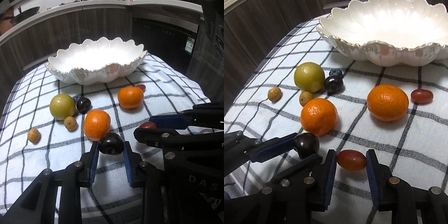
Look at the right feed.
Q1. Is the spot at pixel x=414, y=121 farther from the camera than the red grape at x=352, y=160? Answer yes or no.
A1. yes

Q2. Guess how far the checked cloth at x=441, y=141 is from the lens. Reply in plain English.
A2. Its depth is about 12.2 centimetres.

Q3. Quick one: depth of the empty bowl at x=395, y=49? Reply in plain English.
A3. Roughly 13.6 centimetres.

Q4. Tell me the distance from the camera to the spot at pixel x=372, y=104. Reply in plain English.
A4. Estimated at 14.6 centimetres.

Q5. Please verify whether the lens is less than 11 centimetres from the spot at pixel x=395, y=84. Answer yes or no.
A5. no

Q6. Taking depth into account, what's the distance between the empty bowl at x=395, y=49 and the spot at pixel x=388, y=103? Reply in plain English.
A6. Best guess: 6.3 centimetres.

